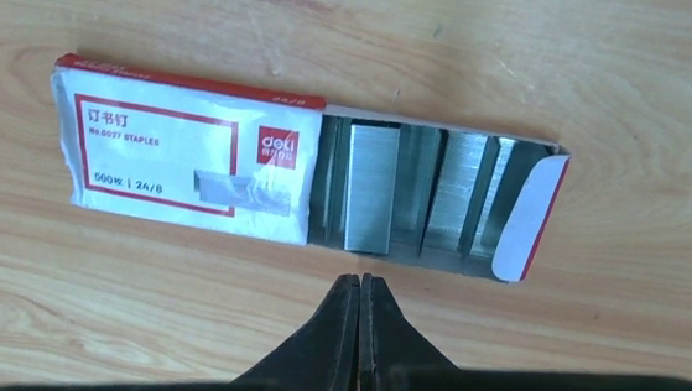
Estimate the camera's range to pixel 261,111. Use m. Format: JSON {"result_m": 0.13}
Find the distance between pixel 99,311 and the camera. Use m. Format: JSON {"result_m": 0.18}
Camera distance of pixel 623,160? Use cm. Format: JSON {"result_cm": 14}
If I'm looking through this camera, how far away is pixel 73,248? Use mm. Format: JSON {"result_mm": 169}
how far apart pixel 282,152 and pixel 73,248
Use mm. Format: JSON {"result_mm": 84}
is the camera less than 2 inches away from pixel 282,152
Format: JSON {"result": false}
